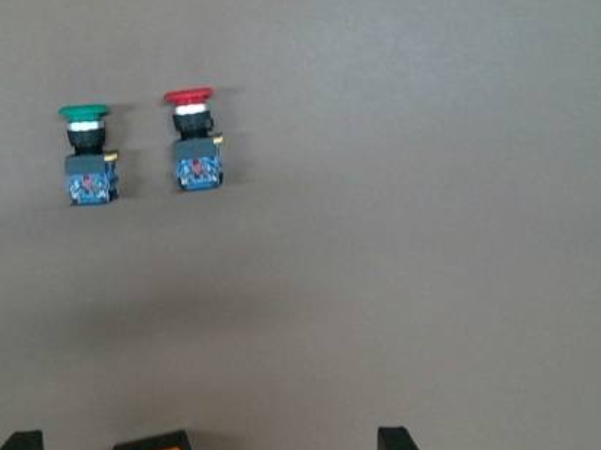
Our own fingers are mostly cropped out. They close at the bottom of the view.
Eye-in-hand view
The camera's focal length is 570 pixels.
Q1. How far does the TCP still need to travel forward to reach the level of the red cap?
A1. approximately 28.3 cm

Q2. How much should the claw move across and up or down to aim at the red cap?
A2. left by 3.9 cm / up by 13.0 cm

